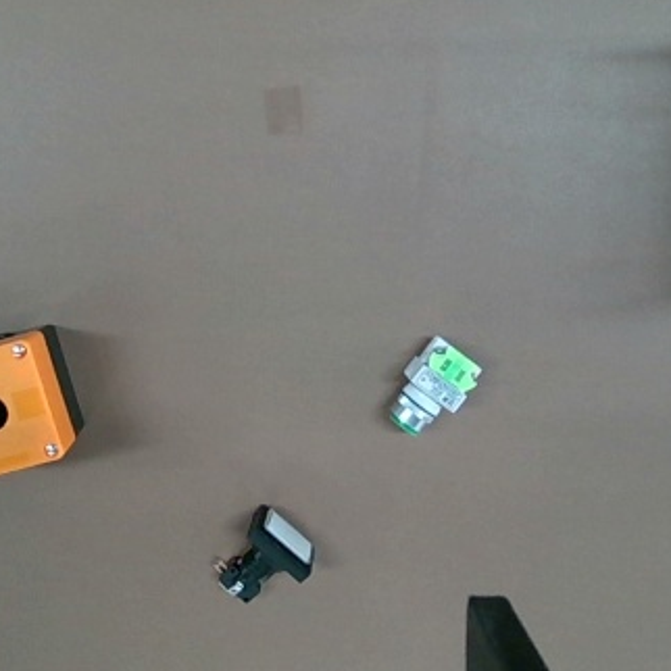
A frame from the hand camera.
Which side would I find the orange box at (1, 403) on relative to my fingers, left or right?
left
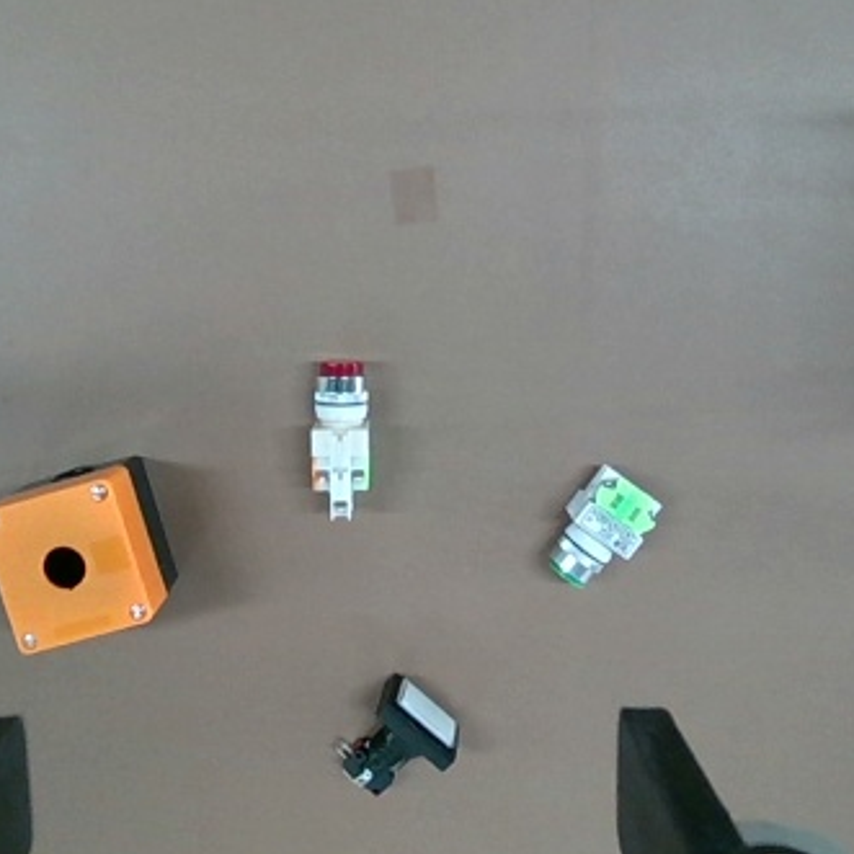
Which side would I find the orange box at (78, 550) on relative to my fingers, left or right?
left
